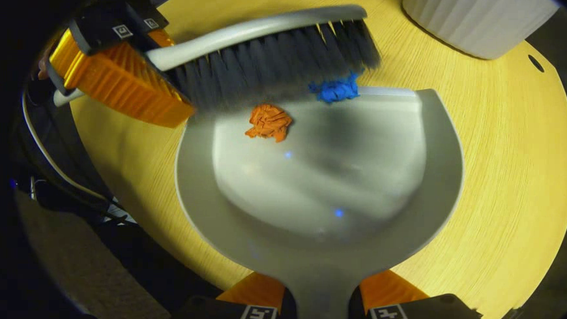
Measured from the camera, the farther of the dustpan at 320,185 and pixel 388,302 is the dustpan at 320,185.
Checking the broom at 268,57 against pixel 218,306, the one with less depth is pixel 218,306.
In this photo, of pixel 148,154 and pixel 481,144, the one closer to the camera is pixel 481,144.
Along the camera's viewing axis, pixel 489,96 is 14.2 centimetres out.
